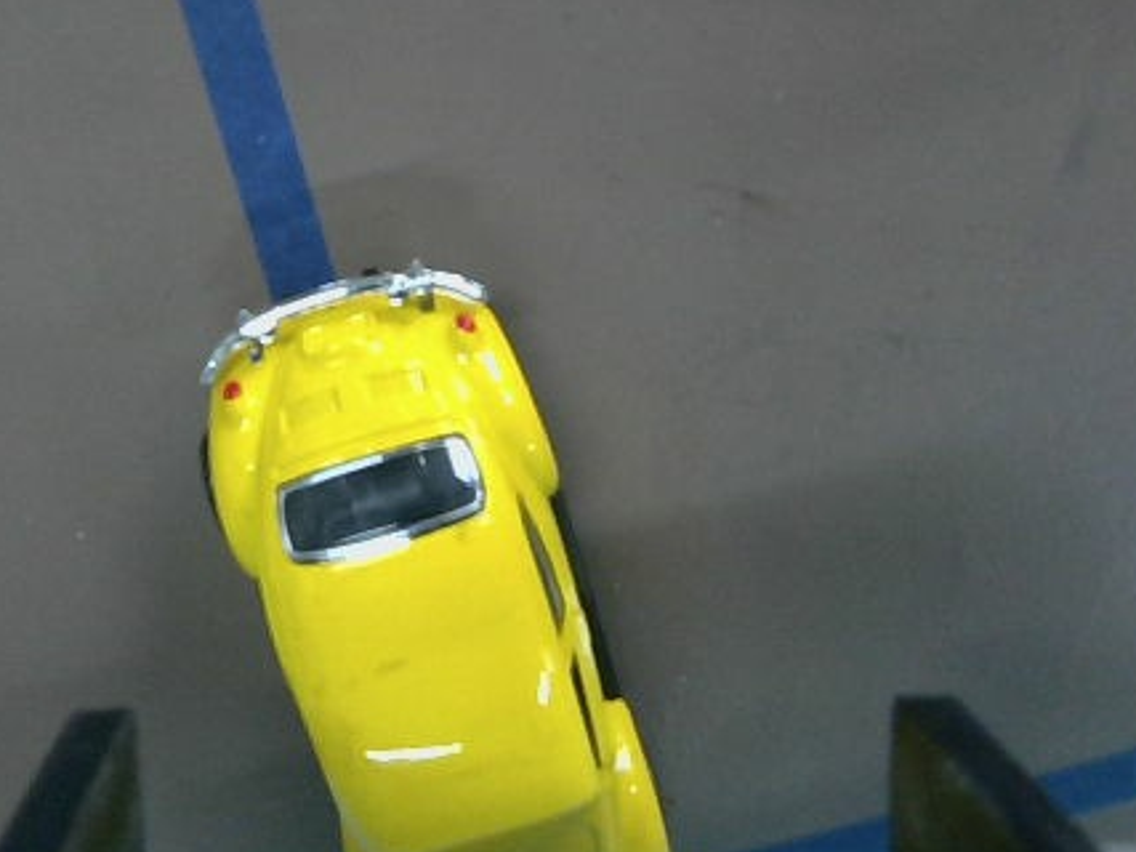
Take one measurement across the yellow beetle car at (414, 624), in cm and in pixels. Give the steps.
True size ≈ 4.1 cm
Edge pixels: (282, 669), (575, 571)
Size in the image = sqrt((575 - 282)^2 + (669 - 571)^2) = 309 px
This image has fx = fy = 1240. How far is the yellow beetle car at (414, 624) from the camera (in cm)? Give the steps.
Depth = focal length * true size / size in the image = 1240 * 4.1 / 309 = 16.5 cm
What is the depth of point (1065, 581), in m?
0.20
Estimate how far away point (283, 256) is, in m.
0.18
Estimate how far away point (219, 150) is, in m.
0.18
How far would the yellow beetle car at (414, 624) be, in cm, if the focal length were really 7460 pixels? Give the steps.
Depth = focal length * true size / size in the image = 7460 * 4.1 / 309 = 99.0 cm
